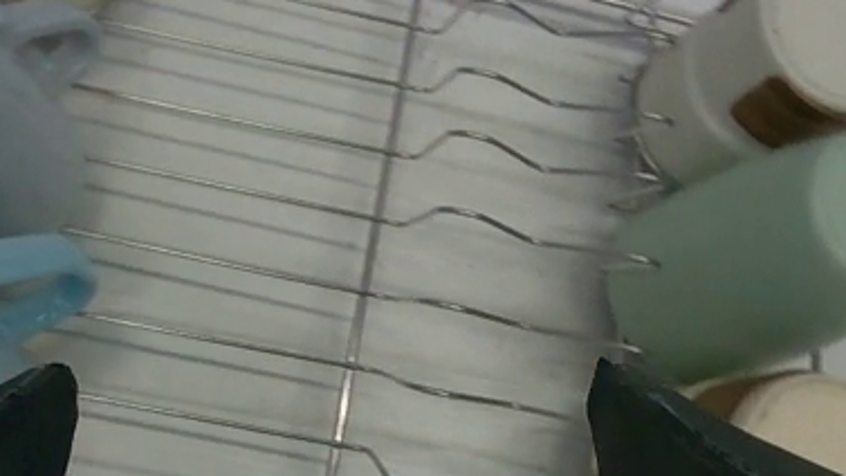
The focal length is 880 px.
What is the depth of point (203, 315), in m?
0.354
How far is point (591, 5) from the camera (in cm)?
42.5
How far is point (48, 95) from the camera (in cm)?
31.1
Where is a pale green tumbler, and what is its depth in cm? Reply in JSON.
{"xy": [786, 252], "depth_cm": 26.6}
